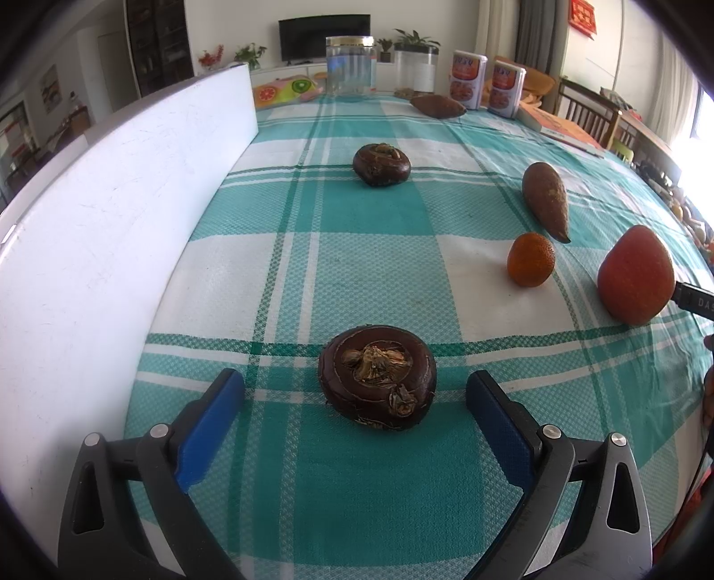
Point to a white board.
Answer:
(112, 214)

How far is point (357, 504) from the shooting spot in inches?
3.16

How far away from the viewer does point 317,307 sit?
0.14 meters

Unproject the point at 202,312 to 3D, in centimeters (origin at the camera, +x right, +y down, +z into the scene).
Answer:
(-8.1, 1.0, 13.2)

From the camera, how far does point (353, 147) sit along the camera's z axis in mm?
252

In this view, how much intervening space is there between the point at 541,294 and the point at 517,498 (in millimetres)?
114

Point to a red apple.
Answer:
[636,281]

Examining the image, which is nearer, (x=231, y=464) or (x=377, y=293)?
(x=231, y=464)

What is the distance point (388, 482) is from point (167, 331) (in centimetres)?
13.0

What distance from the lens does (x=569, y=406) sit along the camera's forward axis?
9.5cm

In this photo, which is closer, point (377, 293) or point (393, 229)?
point (377, 293)

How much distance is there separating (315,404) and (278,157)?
23.3 centimetres

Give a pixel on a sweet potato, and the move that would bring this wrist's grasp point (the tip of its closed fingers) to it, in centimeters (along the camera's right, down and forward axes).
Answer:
(545, 200), offset (14.7, -10.7, 3.3)

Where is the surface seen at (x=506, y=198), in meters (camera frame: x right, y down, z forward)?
(0.130, -0.082, 0.198)

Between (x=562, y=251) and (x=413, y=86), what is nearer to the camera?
(x=562, y=251)

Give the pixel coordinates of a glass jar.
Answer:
(350, 65)

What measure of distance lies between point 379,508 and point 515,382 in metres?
0.08

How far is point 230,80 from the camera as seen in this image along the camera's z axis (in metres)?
0.19

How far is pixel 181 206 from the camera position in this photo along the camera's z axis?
0.16 m

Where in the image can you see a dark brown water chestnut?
(377, 377)

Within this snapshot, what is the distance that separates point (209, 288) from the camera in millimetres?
142

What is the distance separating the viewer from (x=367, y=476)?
0.09 metres
